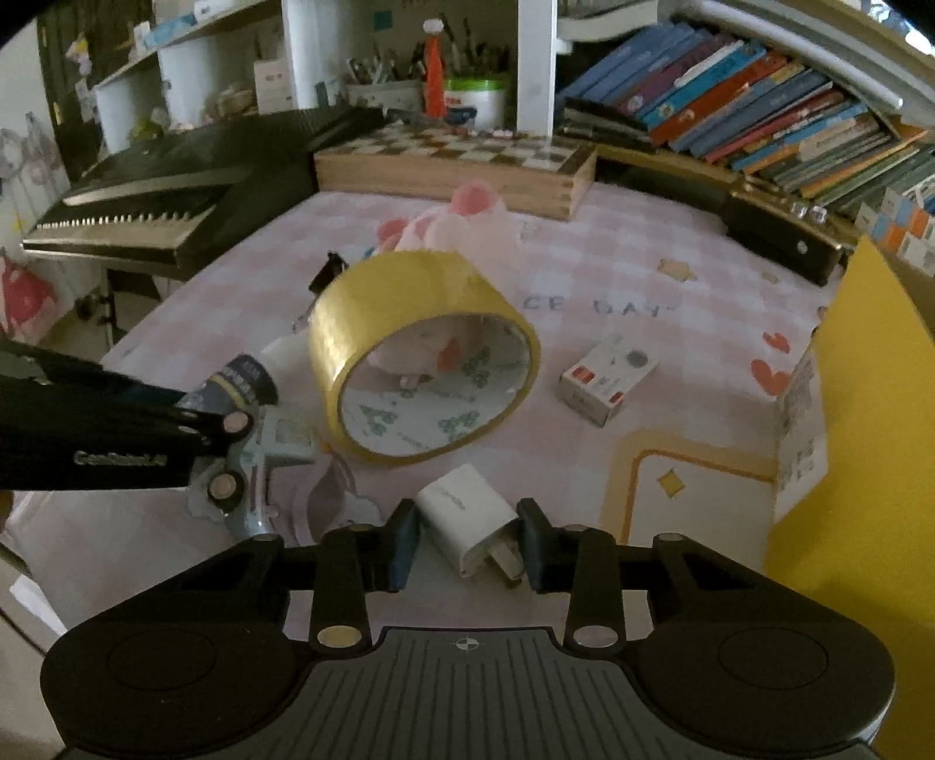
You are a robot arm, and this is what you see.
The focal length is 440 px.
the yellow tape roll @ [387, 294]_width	0.075 metres
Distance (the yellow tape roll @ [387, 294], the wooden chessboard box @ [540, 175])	0.271 metres
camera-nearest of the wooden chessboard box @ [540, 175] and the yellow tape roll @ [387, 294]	The yellow tape roll
